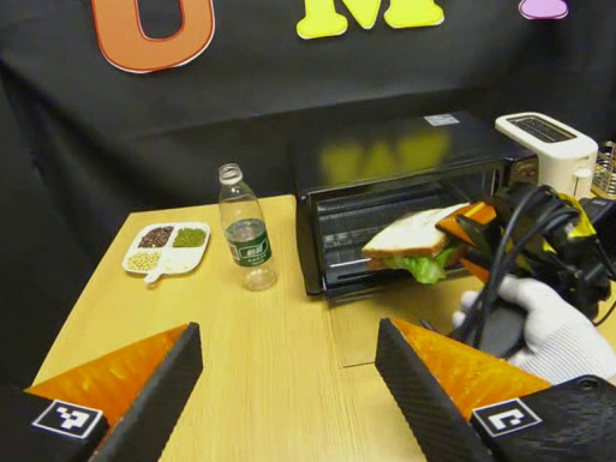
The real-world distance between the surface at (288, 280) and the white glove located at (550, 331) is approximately 409 millimetres.
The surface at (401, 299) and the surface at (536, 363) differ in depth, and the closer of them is the surface at (536, 363).
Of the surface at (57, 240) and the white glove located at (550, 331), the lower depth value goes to the white glove located at (550, 331).
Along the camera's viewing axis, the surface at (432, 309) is 481 millimetres out.
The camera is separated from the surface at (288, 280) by 568 millimetres.
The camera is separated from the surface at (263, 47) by 696 millimetres.
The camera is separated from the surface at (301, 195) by 424 millimetres.
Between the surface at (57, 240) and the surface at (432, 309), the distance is 837 millimetres.
